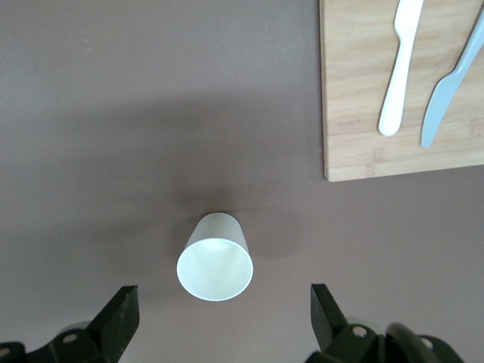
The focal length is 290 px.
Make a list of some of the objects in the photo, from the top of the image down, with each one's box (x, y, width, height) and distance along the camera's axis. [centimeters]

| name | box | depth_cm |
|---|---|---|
| wooden cutting board | [320, 0, 164, 181] | 28.8 |
| white plastic knife | [378, 0, 46, 136] | 27.9 |
| light blue plastic knife | [420, 8, 64, 139] | 30.4 |
| white cup | [177, 213, 76, 88] | 29.3 |

